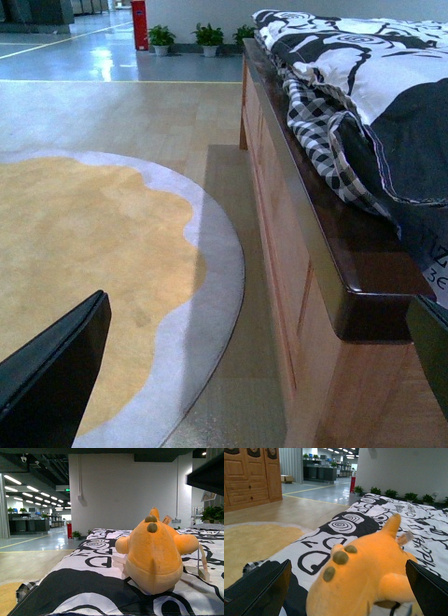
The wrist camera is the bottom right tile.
What is the depth gap between the gripper fingertips and the plush located at column 364, row 578, along the approach direction only? Answer: 2.6 inches
Up or down, and how much, to bring the fingers in line with the plush located at column 364, row 578 in the wrist camera picture? Answer: 3.4 inches down
Say whether the arm needs to shift left or right to align with the plush located at column 364, row 578. Answer: right
